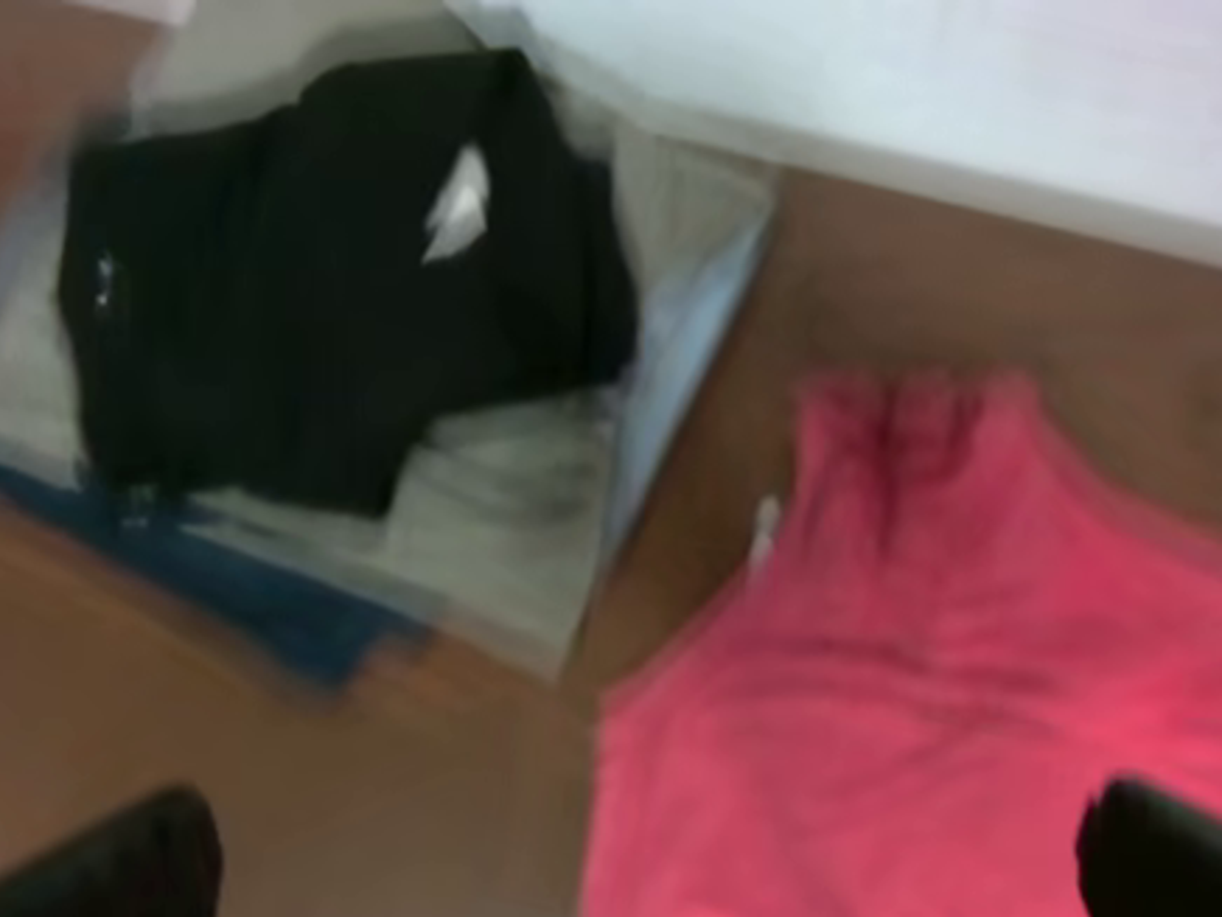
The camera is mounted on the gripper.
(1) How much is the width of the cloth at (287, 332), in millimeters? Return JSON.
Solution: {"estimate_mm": 210}
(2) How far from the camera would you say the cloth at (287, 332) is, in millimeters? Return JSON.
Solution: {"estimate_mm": 336}
